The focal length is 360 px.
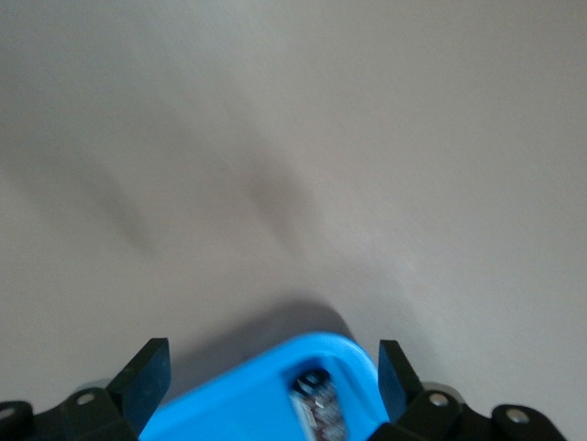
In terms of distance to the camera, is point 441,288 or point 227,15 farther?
point 441,288

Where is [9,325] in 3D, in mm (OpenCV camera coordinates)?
(-188, 66, 232)

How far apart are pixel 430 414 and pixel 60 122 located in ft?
0.779

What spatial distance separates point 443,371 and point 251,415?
0.142 m

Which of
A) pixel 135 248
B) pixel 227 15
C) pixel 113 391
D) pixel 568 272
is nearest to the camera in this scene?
pixel 113 391

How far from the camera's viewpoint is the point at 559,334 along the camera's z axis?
0.258m

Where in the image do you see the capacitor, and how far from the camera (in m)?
(316,404), 0.223 m

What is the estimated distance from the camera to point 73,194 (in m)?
0.218

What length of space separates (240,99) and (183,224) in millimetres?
85

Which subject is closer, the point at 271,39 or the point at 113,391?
the point at 113,391

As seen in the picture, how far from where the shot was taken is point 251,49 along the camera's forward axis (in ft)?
0.681

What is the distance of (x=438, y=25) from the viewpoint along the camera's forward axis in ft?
0.691

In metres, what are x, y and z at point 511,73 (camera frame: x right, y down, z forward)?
(0.133, -0.094, 0.219)

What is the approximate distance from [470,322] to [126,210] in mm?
245

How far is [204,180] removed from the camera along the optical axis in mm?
221

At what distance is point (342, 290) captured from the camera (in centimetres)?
24.1

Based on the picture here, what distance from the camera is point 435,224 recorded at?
0.235 meters

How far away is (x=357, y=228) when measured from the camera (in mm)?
233
